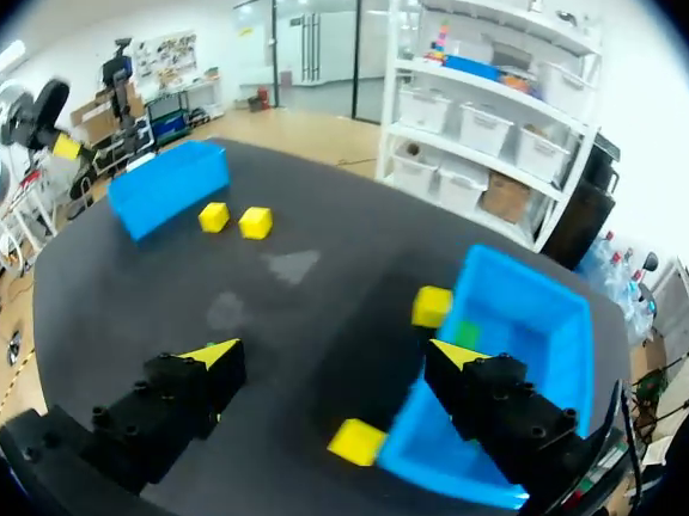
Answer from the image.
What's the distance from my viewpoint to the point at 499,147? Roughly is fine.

Roughly 1.07 meters.

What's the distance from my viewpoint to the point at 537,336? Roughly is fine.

Roughly 0.23 meters.

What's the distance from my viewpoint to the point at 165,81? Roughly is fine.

Roughly 2.41 meters.

